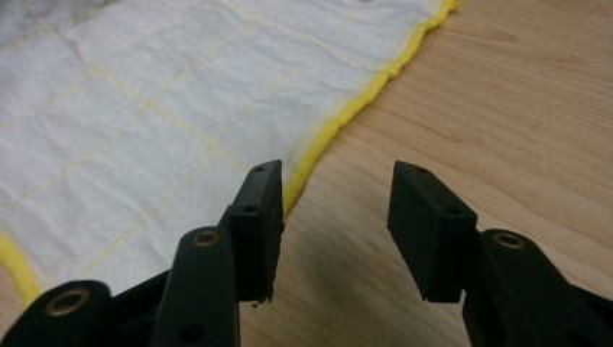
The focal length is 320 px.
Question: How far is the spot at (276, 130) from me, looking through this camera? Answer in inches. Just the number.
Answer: 6.0

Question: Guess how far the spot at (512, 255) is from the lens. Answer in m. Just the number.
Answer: 0.061

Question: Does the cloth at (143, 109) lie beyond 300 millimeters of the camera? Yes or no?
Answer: No.

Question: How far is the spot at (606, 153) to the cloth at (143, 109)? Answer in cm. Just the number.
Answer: 22.4

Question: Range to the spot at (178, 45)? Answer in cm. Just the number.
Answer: 18.4

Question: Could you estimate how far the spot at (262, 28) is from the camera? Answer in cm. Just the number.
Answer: 19.1

